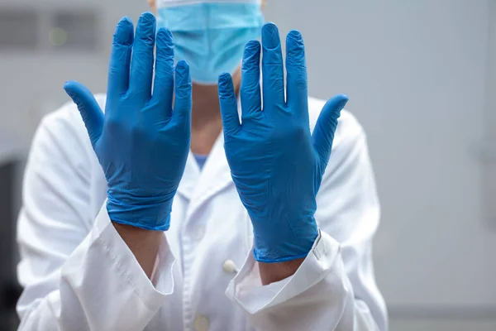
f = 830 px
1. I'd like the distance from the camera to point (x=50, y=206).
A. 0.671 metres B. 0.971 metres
B. 0.971 metres
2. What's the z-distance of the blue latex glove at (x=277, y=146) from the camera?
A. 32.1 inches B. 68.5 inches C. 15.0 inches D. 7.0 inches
A. 32.1 inches
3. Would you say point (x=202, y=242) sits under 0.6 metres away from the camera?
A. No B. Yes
A. No
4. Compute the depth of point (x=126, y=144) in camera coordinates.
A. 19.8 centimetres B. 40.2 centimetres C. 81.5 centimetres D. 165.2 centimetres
C. 81.5 centimetres
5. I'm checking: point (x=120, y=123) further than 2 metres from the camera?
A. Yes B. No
B. No
